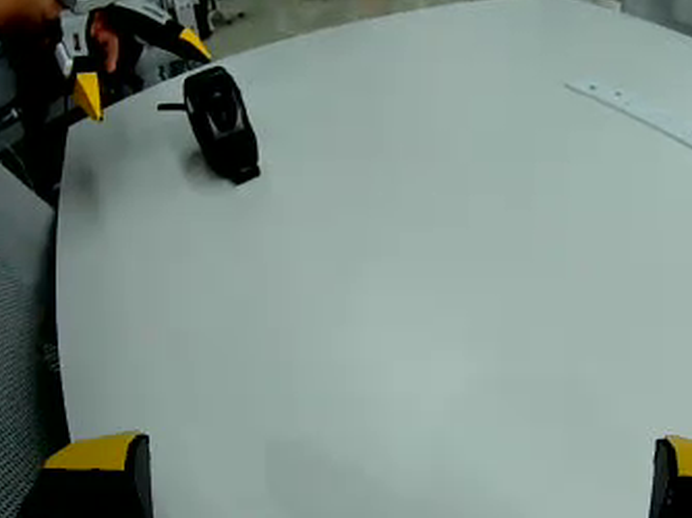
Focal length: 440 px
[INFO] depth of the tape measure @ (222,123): 14.0 in
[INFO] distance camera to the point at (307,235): 11.6 in
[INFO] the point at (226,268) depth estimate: 11.1 in
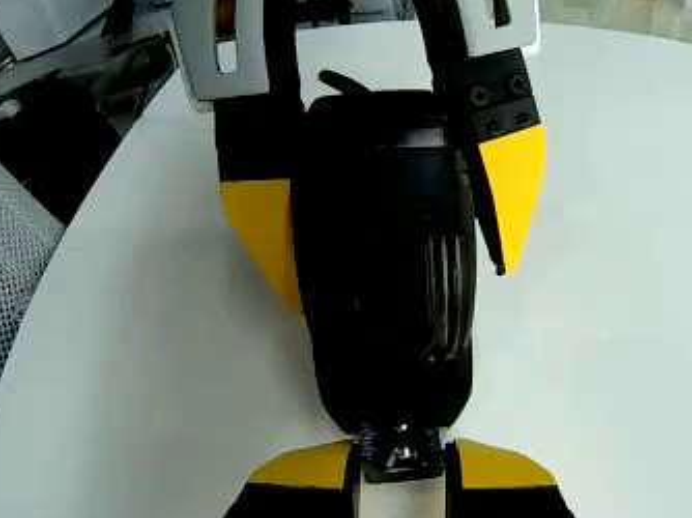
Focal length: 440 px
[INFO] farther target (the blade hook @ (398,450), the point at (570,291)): the point at (570,291)
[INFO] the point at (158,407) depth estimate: 5.9 in
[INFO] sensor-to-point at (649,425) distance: 4.7 in
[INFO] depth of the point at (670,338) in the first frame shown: 7.7 in
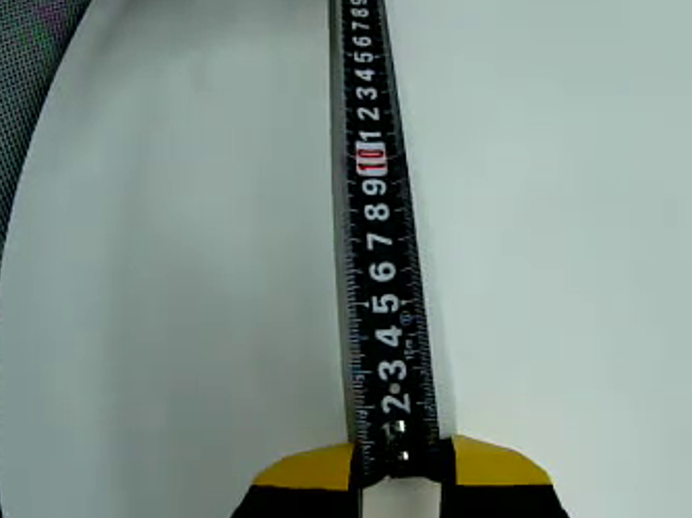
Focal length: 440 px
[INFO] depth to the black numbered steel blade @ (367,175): 5.3 in
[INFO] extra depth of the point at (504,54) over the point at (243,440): 1.0 in
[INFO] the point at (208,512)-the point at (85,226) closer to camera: the point at (208,512)
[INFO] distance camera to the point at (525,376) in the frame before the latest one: 5.6 in
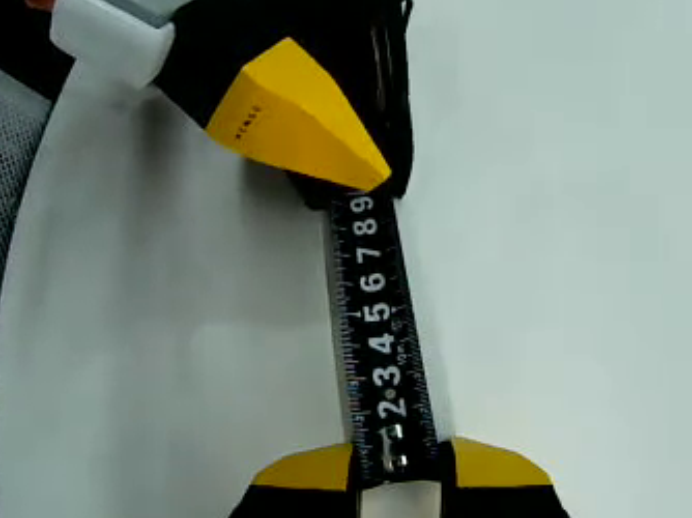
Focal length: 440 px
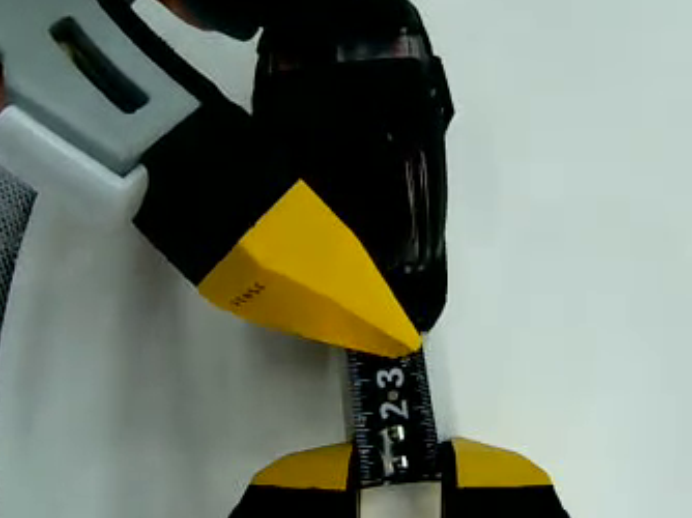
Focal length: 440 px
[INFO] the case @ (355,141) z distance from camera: 4.0 in
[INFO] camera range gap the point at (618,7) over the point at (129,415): 2.6 in
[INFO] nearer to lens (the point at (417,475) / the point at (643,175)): the point at (417,475)
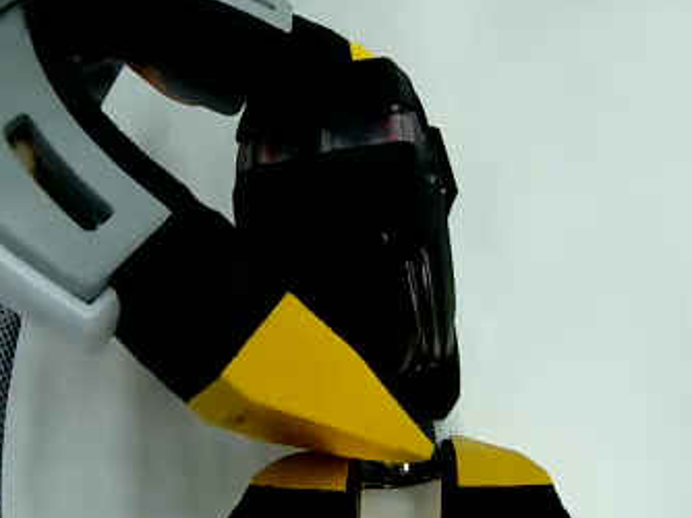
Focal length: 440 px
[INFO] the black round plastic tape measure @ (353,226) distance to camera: 3.7 in
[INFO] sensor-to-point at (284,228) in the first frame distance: 11.9 in
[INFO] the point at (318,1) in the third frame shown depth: 7.3 in
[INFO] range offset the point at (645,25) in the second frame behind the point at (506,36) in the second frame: 81.6 in
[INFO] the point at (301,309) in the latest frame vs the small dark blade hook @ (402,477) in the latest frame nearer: the point at (301,309) in the latest frame
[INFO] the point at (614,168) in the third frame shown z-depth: 5.6 in
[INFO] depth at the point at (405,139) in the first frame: 14.3 in
